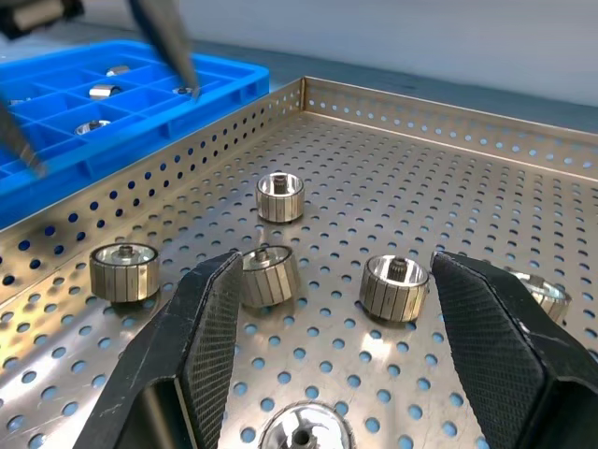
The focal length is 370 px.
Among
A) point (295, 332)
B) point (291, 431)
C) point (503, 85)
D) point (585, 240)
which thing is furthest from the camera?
point (503, 85)

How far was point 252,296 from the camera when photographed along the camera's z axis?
0.673 feet

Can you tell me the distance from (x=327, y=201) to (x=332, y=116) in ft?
0.599

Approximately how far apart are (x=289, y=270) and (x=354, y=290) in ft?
0.153

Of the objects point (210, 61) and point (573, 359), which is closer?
point (573, 359)

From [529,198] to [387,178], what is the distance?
0.402ft

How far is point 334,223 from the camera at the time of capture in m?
0.278

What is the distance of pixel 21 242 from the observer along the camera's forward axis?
20.4cm

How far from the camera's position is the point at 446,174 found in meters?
0.343

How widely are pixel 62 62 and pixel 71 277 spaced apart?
33.6 centimetres

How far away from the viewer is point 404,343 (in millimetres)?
198

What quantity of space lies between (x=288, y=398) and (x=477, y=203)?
0.750ft

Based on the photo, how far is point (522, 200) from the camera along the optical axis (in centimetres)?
31.2

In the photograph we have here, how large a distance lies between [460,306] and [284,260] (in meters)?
0.125

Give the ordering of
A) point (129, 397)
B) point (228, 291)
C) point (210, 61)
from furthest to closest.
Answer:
point (210, 61)
point (228, 291)
point (129, 397)

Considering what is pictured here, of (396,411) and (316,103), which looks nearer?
(396,411)

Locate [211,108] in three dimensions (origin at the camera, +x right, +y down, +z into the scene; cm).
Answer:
(-7.6, -10.8, 33.7)

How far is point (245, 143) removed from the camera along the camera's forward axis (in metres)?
0.367

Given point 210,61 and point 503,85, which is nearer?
point 210,61

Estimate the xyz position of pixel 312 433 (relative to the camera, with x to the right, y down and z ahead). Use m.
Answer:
(0.008, 0.086, 0.150)

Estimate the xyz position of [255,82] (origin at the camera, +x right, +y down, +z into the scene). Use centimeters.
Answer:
(-4.1, -15.3, 39.3)

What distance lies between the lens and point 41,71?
411mm

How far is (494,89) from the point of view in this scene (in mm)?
558
